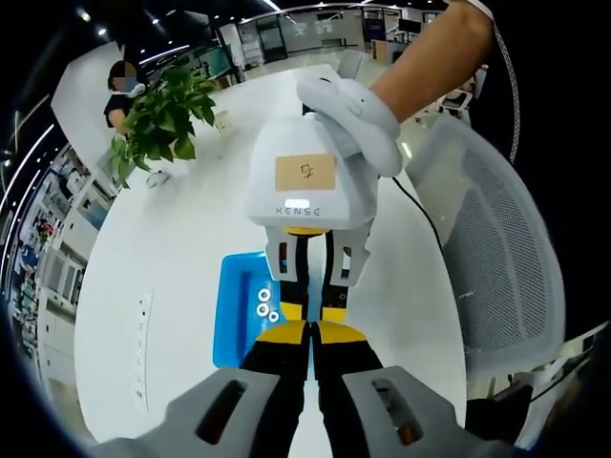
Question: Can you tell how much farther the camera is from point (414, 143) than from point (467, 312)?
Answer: 1402 mm.

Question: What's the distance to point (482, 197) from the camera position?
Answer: 245 mm.

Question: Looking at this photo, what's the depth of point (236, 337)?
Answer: 257 mm.

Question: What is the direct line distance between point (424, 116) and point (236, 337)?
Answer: 2711 mm.

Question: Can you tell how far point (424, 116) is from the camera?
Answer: 1897 mm.

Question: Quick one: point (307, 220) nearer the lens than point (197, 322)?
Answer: Yes.

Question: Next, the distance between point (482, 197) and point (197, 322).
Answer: 533 mm.

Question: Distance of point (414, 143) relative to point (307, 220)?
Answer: 2051 mm.

